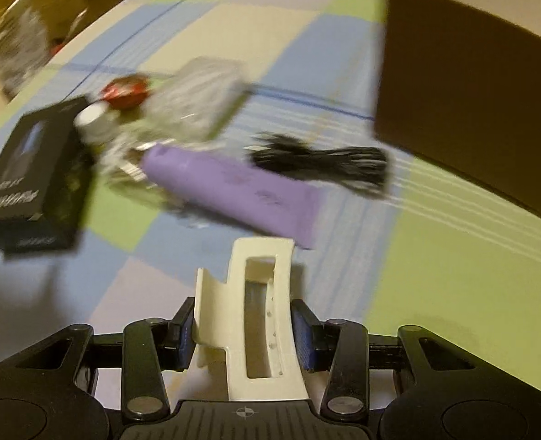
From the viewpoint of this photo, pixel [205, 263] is 19.7 cm away.
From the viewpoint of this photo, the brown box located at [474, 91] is 16.1 cm away.
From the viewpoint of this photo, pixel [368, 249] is 19.4 cm away.
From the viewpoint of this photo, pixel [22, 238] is 19.2 cm away.
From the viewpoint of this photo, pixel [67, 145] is 20.9 cm away.
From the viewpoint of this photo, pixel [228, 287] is 13.6 cm away.
